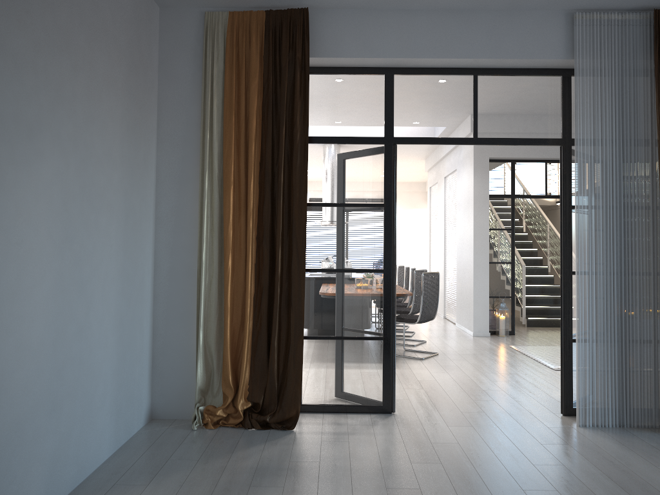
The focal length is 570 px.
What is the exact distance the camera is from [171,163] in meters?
4.28

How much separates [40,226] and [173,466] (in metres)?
1.59

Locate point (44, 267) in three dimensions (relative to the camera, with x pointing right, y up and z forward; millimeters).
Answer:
(-1323, -164, 2651)

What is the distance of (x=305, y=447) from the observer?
11.9ft

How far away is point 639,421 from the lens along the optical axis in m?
4.12

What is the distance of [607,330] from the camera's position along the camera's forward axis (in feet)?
13.7

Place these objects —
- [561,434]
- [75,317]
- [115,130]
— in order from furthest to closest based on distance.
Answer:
[561,434] > [115,130] > [75,317]

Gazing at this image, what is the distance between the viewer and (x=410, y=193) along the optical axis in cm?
1704

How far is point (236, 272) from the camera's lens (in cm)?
416

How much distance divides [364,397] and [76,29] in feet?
10.4

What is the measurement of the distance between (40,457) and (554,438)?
312 cm

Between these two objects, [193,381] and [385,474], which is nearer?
[385,474]

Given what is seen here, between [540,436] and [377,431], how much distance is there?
3.64 ft

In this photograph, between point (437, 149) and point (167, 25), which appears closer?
point (167, 25)

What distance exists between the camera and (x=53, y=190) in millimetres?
2728

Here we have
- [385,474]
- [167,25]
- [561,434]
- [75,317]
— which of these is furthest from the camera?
[167,25]

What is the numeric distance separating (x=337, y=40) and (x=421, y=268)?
1319cm

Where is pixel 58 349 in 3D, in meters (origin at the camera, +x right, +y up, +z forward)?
(-1.33, -0.57, 2.79)

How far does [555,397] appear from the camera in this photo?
4.97 m

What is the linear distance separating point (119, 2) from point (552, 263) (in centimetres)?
960

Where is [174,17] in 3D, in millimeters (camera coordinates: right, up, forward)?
(-1176, 1622, 4316)

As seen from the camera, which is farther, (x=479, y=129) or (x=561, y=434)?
(x=479, y=129)

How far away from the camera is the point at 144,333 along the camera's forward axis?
160 inches
